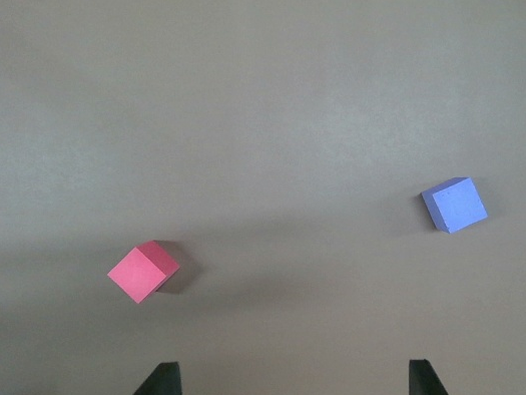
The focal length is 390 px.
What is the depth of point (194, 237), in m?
0.59
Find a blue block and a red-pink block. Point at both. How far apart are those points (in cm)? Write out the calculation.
Blue block: pixel (454, 204), depth ~ 52.9 cm
Red-pink block: pixel (146, 268), depth ~ 53.9 cm
Gap in the image plane ~ 43.4 cm
Depth gap = 53.9 - 52.9 = 1.0 cm
Distance = sqrt(gap in the image plane**2 + depth gap**2) = sqrt(43.4**2 + 1.0**2) = 43.4 cm
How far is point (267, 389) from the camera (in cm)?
62.9
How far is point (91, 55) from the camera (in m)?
0.55
